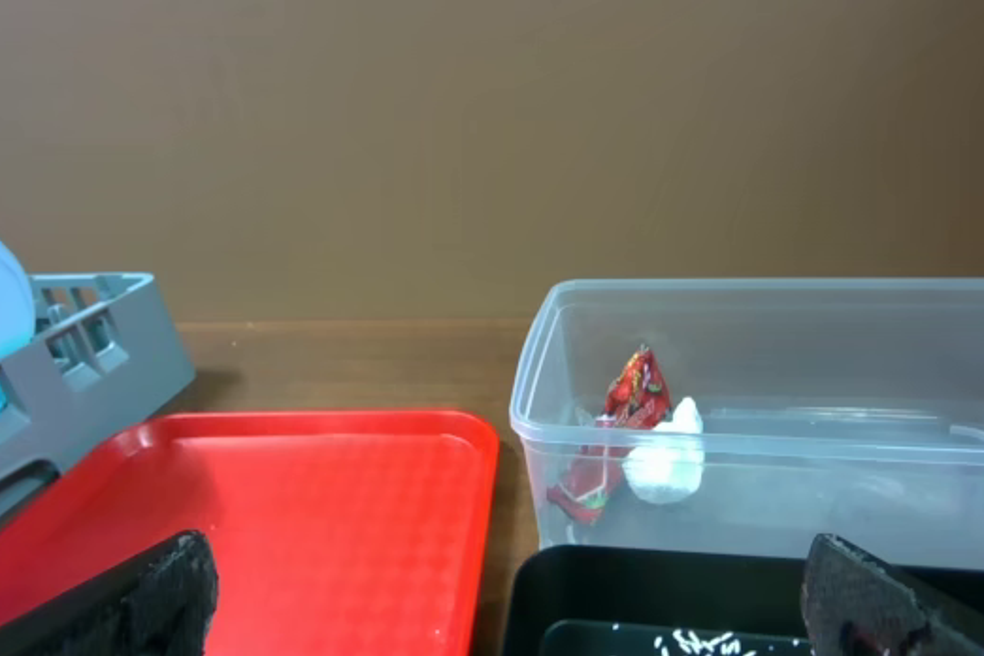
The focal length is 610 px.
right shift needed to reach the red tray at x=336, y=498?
nope

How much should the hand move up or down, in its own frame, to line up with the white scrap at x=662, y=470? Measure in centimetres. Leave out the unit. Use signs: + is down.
8.9

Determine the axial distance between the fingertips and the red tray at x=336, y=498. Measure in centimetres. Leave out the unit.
24.3

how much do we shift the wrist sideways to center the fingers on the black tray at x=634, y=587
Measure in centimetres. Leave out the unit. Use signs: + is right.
5.9

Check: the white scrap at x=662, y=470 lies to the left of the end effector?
nope

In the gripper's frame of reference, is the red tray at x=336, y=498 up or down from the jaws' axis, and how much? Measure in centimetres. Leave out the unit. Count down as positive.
18.7

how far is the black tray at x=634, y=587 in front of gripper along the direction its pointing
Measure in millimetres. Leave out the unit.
143

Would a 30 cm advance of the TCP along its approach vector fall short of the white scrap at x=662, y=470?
nope

